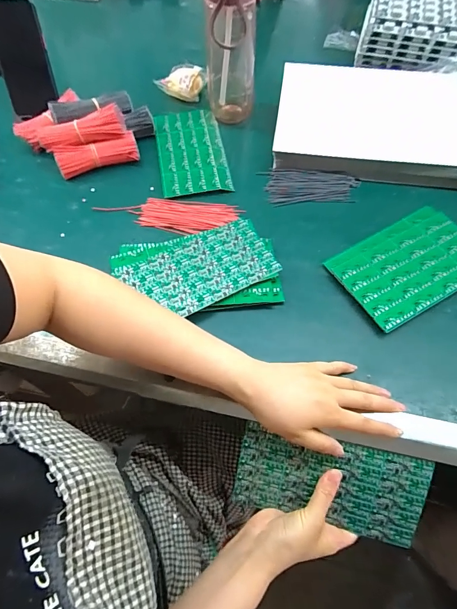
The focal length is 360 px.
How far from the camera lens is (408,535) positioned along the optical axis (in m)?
0.352

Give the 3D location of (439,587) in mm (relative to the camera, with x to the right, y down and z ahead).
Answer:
(482, 645, 759)

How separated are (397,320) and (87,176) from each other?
49.2 centimetres

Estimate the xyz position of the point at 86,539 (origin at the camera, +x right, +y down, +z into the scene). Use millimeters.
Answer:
(-84, 139, 204)

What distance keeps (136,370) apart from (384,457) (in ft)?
0.899

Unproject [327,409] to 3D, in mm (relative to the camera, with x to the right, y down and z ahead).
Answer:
(96, 103, 339)

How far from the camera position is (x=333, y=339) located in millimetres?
420

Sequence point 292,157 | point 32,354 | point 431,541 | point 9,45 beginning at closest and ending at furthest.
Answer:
point 32,354, point 292,157, point 9,45, point 431,541

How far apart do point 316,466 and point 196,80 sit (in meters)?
0.637

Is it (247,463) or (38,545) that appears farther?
(247,463)

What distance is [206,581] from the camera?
1.055 feet

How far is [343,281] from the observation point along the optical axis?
0.446m

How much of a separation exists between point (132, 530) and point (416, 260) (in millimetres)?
434

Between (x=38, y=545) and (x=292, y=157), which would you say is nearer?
(x=38, y=545)

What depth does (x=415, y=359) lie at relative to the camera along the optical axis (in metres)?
0.405

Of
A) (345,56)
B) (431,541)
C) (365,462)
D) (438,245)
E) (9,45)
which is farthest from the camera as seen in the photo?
(431,541)

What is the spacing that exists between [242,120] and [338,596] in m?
1.066

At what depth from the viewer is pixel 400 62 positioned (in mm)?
661

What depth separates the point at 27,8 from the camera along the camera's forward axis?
55.1 centimetres

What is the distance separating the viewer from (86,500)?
0.691 feet

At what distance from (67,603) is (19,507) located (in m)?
0.057

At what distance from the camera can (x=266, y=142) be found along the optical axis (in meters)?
0.591

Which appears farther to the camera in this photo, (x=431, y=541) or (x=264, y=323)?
(x=431, y=541)
